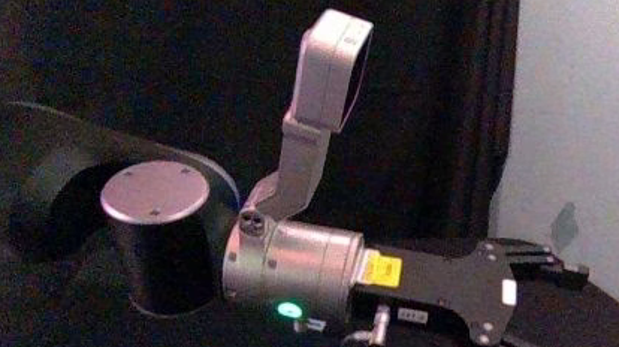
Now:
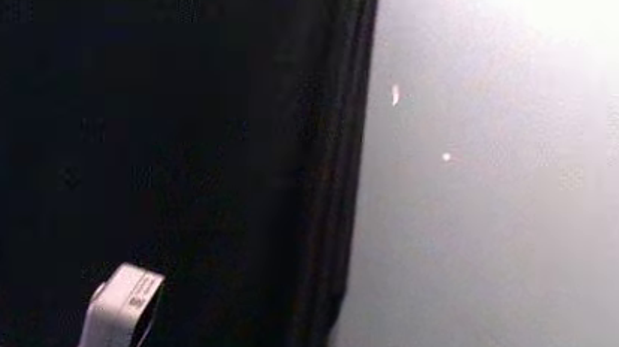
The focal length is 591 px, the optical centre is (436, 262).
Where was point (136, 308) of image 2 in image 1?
[352, 47]
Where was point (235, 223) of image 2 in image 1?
[393, 80]
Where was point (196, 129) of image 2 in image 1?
out of view
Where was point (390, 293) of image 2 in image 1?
[563, 143]
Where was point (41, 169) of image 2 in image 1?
[208, 30]
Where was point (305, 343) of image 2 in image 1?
[468, 206]
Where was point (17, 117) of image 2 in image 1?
out of view
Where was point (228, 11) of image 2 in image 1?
out of view
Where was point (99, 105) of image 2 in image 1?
out of view
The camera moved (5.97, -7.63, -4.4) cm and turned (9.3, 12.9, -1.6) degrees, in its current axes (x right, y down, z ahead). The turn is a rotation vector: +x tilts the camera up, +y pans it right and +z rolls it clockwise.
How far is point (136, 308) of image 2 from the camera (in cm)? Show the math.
In image 1: (352, 47)
Lens distortion: small
With the camera's turn undone = (352, 47) rotated by (-9.3, -12.9, 1.6) degrees = (221, 138)
Shift in y = 138 - 308 = -170 px
Pixels from centre = 138 - 262 = -124 px
Depth = (focal length * move down - pixels from centre * move ahead) / shift = (591 * (-7.63) - (-124) * (-4.4)) / (-170) = (-4509.33 - 545.6) / (-170) = -5054.93 / (-170) = 29.7 cm
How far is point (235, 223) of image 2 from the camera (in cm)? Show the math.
In image 1: (393, 80)
Lens distortion: small
With the camera's turn undone = (393, 80) rotated by (-9.3, -12.9, 1.6) degrees = (262, 173)
Shift in y = 173 - 223 = -50 px
Pixels from centre = 173 - 262 = -89 px
Depth = (focal length * move down - pixels from centre * move ahead) / shift = (591 * (-7.63) - (-89) * (-4.4)) / (-50) = (-4509.33 - 391.6) / (-50) = -4900.93 / (-50) = 98.0 cm
